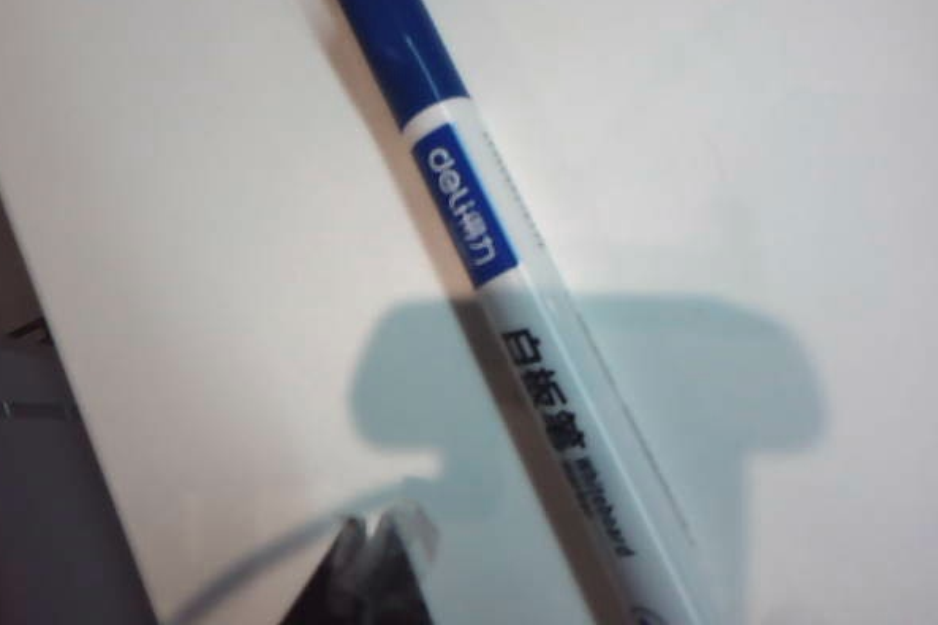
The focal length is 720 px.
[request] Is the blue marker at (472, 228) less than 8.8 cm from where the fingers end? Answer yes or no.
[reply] yes
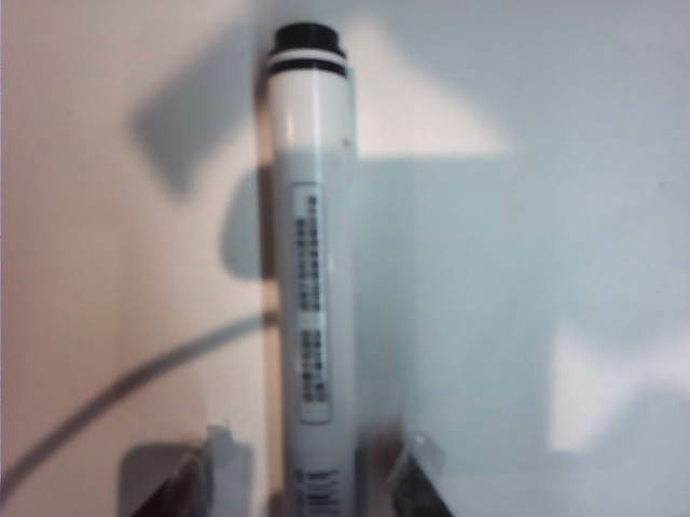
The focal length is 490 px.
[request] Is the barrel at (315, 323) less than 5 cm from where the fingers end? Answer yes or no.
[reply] yes
